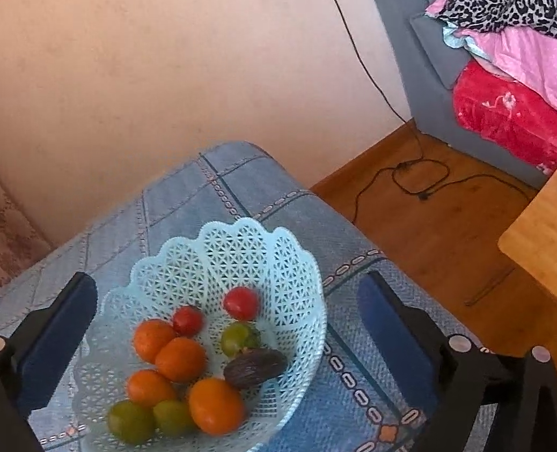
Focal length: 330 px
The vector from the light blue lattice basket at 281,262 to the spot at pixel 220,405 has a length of 11 cm.
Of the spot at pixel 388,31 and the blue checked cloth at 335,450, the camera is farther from the spot at pixel 388,31.
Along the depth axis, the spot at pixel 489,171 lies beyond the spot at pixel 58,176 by 16 cm.
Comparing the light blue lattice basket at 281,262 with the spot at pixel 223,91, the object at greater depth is the spot at pixel 223,91.
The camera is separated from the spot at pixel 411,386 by 8 cm.
